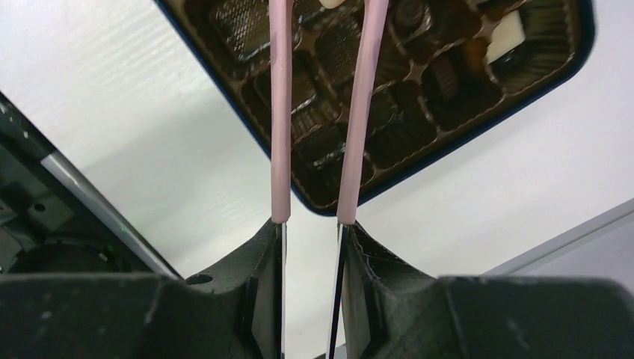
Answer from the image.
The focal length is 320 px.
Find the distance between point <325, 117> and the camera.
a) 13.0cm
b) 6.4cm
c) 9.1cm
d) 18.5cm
d)
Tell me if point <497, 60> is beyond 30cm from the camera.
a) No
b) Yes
a)
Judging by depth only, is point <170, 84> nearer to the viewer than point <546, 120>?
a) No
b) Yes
b)
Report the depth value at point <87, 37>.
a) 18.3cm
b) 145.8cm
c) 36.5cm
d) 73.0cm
a)
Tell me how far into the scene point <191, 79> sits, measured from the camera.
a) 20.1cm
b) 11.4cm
a)
